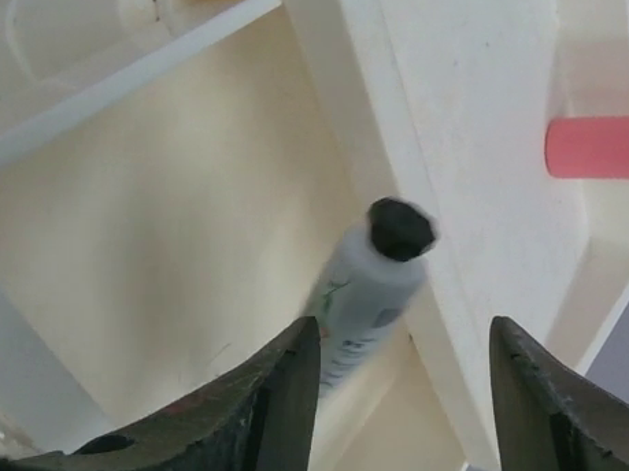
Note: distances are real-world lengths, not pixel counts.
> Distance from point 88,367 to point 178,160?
The vector from point 178,160 to point 88,367 has a length of 8.0 cm.
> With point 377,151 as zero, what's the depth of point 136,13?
Point 136,13 is farther from the camera than point 377,151 by 2.9 cm.
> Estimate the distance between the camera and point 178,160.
Point 178,160 sits 23.5 cm from the camera.
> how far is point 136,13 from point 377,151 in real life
Point 377,151 and point 136,13 are 10.0 cm apart.
